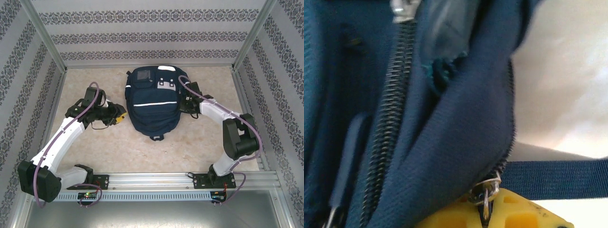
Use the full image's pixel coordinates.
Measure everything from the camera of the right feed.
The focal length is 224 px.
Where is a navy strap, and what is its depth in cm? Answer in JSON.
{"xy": [586, 177], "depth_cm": 14.5}
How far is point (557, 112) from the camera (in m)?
0.15
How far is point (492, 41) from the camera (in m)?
0.09
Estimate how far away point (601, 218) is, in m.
0.14
